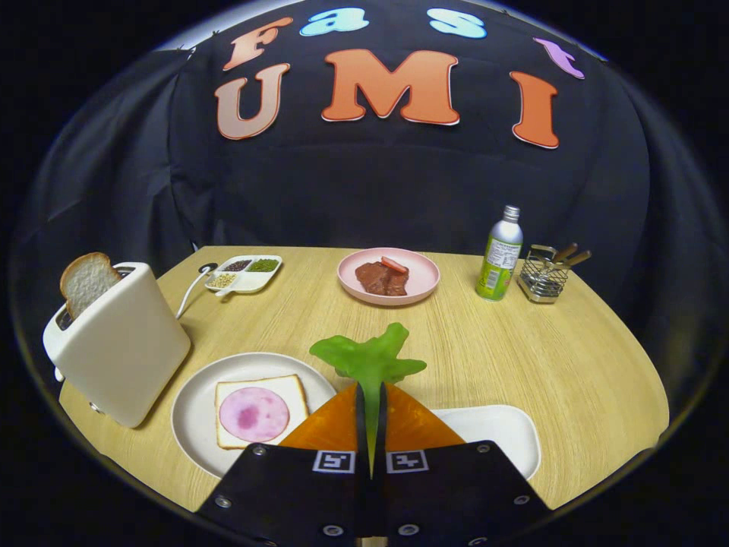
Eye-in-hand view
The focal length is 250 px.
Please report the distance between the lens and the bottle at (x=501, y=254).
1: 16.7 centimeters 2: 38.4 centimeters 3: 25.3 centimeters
2: 38.4 centimeters
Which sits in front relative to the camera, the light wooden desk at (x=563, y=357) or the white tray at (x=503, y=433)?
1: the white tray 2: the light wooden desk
1: the white tray
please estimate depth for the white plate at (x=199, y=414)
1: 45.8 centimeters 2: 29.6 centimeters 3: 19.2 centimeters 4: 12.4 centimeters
3: 19.2 centimeters
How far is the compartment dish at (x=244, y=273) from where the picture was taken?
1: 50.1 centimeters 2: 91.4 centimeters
1: 50.1 centimeters
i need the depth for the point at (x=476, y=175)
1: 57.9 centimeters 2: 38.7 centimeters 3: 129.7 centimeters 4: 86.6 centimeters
1: 57.9 centimeters
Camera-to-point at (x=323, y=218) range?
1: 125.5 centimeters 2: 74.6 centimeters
2: 74.6 centimeters
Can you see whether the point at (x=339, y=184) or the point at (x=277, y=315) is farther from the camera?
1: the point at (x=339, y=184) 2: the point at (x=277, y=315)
1: the point at (x=339, y=184)
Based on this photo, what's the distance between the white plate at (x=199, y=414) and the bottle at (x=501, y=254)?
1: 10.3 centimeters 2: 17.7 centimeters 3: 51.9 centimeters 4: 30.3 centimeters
3: 51.9 centimeters
